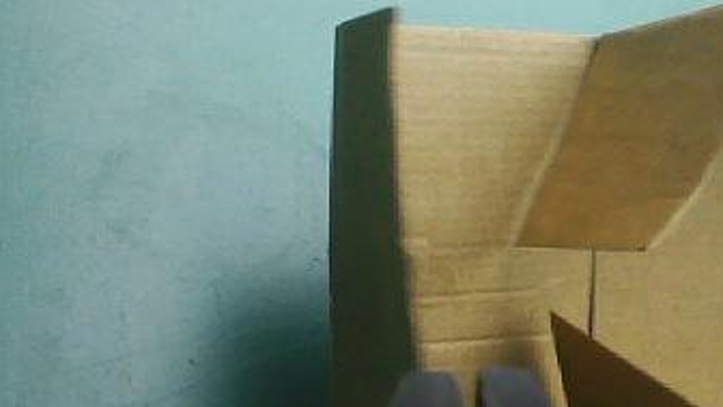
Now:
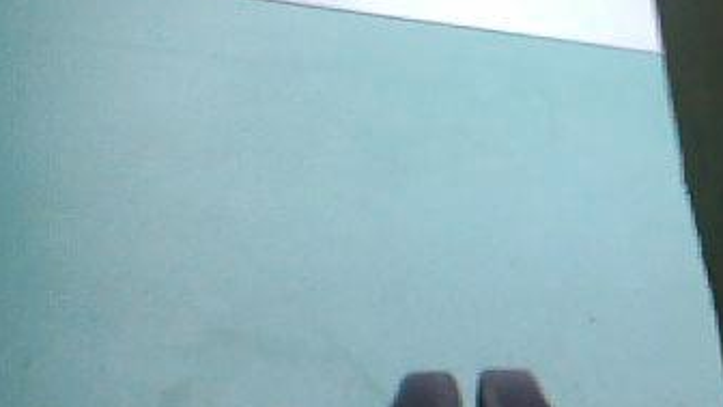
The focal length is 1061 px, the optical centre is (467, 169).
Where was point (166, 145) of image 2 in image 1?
out of view
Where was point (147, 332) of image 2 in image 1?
[87, 95]
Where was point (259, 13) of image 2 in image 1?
out of view
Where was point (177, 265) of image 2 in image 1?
[117, 29]
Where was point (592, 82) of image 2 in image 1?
out of view
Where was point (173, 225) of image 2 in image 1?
out of view
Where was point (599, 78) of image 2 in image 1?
out of view
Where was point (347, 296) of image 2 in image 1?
[297, 66]
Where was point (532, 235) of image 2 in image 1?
[490, 12]
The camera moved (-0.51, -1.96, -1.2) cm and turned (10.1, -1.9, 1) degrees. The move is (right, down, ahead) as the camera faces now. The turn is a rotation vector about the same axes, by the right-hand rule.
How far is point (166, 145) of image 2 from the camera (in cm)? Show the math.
In image 1: out of view, so can't triangulate
Depth ≈ 51.7 cm
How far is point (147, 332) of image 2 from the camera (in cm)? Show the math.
In image 1: (87, 95)
Lens distortion: small
Without the rotation = (87, 95) rotated by (-10.1, 1.9, -1) degrees = (125, 289)
Shift in y = 289 - 332 = -43 px
Pixels from centre = 289 - 169 = 120 px
Depth = (focal length · move down - pixels from centre · move ahead) / shift = (1061 · (-1.96) - 120 · (-1.2)) / (-43) = (-2079.56 - (-144)) / (-43) = -1935.56 / (-43) = 45.0 cm
